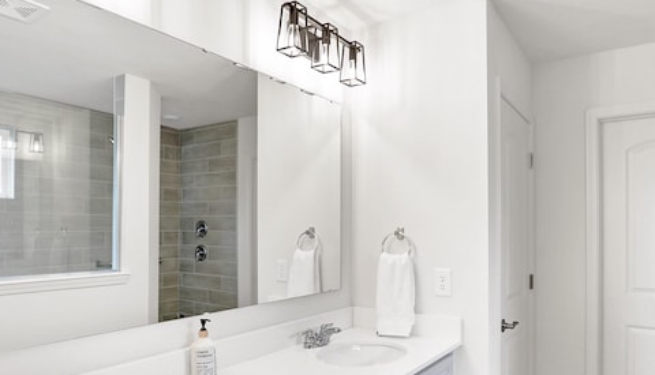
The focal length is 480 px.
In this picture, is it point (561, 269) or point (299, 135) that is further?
point (561, 269)

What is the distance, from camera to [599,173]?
2.85 metres

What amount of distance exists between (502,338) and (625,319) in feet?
3.25

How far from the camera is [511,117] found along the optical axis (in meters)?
2.53

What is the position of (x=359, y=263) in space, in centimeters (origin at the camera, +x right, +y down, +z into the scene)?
(16, 39, 246)

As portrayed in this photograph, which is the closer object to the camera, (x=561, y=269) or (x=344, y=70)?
(x=344, y=70)

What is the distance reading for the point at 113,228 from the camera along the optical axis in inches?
55.6

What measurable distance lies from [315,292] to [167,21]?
50.4 inches

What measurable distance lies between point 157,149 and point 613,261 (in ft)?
8.58

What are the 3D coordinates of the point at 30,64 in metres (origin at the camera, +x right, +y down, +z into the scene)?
(-0.75, -0.31, 1.26)

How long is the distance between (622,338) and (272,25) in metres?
2.58

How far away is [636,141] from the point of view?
277 cm

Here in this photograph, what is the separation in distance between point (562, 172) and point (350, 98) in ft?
4.70

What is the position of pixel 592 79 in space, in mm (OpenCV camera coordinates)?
(1587, -643, 2872)

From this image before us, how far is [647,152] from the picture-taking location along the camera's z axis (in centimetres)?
275

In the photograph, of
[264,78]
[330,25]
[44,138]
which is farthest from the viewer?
[330,25]

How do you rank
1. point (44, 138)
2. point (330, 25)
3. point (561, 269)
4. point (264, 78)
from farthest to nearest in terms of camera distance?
point (561, 269)
point (330, 25)
point (264, 78)
point (44, 138)

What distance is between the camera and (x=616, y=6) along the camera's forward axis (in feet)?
7.38

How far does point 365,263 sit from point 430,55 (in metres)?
1.06

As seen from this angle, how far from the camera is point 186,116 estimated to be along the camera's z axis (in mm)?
1651

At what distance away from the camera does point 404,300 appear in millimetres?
2181

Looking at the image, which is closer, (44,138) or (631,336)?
(44,138)

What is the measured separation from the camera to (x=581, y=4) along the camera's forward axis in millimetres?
2241
